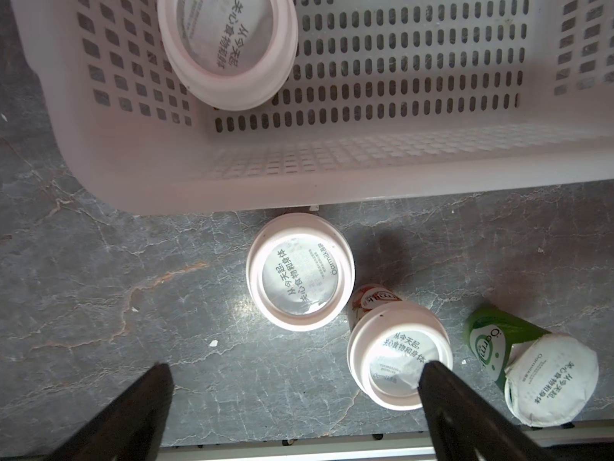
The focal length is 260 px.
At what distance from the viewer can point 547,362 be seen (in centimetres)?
20.1

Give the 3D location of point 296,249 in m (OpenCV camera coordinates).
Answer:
(-0.007, 0.012, 0.166)

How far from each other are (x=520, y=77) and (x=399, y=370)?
9.48 inches

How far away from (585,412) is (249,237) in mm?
402

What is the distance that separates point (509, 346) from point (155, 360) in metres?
0.31

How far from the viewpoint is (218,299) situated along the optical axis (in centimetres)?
24.3

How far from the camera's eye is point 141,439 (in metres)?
0.08

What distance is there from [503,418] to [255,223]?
19.6 centimetres

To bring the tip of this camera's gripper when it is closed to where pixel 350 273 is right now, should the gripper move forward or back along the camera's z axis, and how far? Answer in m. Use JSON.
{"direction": "forward", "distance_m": 0.064}

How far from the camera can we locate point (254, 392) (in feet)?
0.87

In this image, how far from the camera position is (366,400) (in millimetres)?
275

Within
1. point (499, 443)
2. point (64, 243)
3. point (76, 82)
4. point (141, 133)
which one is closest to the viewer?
point (499, 443)

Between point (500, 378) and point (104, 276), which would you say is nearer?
point (500, 378)

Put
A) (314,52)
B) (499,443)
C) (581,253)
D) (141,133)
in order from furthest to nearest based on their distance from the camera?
(581,253)
(314,52)
(141,133)
(499,443)

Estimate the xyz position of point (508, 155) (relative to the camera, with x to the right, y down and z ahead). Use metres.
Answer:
(0.101, -0.035, 0.134)

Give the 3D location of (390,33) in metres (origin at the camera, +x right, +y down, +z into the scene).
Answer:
(0.064, -0.144, 0.203)

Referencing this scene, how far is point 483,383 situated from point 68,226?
1.411ft

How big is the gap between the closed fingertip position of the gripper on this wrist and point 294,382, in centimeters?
19.6

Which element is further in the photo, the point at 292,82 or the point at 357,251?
the point at 357,251

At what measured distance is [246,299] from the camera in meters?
0.24

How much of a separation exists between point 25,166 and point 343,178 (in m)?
0.27

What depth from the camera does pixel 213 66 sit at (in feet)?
0.43

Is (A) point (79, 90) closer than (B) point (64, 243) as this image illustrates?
Yes

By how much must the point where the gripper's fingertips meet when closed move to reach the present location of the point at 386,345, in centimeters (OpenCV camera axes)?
(5.9, 2.5, 8.8)

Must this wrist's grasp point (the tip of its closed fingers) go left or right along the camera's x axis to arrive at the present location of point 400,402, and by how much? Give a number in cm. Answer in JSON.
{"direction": "right", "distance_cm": 6.9}

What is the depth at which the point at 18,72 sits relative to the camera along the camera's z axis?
0.641 ft

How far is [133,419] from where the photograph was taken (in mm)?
72
